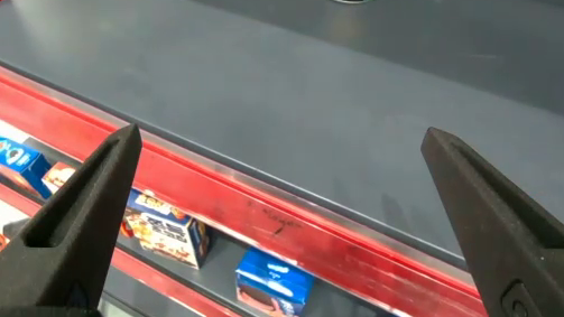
### Give me the range from the camera to the point at (24, 176). A rough figure will do.
It's 57cm away.

### Is the point at (17, 196) further away from the camera than the point at (257, 94)? Reply YES or NO.
YES

### Please give distance of the point at (17, 196) from the point at (66, 130). A rough figure will do.
It's about 49cm.

### What distance separates the point at (72, 136) from the camera? A rough figure will do.
I'd say 28cm.

### Please compute the straight-line distance between the point at (24, 176) and the point at (72, 136). A rough figure will do.
About 40cm, straight-line.

### Farther one, the point at (66, 130) or the point at (440, 289)?
Farther: the point at (66, 130)

### i need the depth for the point at (5, 290)
A rough figure will do.
Roughly 6cm.

### Distance between the point at (257, 94) and the point at (5, 290) please
A rough figure will do.
Approximately 23cm.

